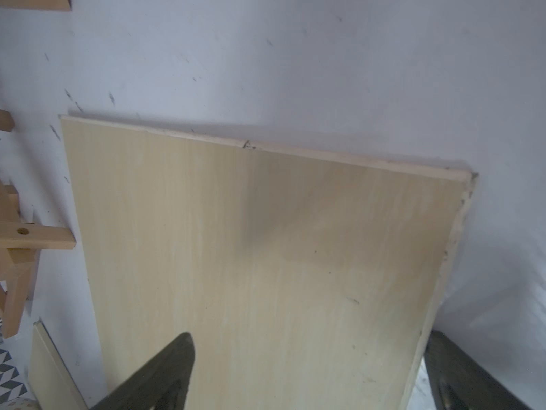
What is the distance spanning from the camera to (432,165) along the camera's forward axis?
7.4 cm

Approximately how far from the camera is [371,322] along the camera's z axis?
9.2cm

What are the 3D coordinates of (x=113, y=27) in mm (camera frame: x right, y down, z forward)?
(-96, -100, 148)

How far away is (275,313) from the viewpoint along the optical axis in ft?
0.40

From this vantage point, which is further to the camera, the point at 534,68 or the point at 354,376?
the point at 354,376

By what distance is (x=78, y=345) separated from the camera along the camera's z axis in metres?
0.30

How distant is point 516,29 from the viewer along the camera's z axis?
6.0 centimetres

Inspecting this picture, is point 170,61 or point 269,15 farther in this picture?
point 170,61

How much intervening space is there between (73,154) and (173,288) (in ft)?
0.45

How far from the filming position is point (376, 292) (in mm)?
89

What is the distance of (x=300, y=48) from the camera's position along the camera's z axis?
91 millimetres

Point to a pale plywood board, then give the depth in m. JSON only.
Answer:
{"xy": [254, 249], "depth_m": 0.119}

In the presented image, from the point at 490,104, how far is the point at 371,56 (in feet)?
0.13

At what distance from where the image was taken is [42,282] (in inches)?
12.97

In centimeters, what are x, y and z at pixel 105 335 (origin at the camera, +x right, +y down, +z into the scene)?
(-17.6, 12.9, 25.1)

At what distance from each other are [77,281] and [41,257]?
9.6 cm

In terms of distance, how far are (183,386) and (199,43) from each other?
0.14 metres
